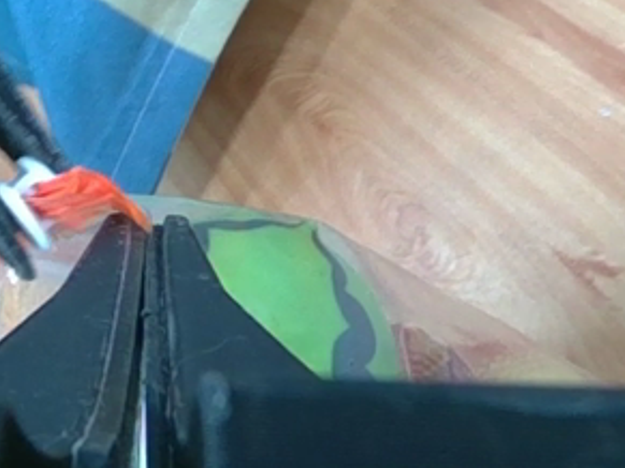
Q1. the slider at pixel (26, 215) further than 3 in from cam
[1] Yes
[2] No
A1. [1] Yes

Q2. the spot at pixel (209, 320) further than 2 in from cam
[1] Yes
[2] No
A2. [1] Yes

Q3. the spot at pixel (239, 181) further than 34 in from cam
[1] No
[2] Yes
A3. [1] No

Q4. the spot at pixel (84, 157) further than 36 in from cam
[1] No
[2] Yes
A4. [1] No

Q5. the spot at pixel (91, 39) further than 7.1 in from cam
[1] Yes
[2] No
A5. [1] Yes

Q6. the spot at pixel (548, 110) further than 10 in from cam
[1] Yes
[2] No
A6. [1] Yes

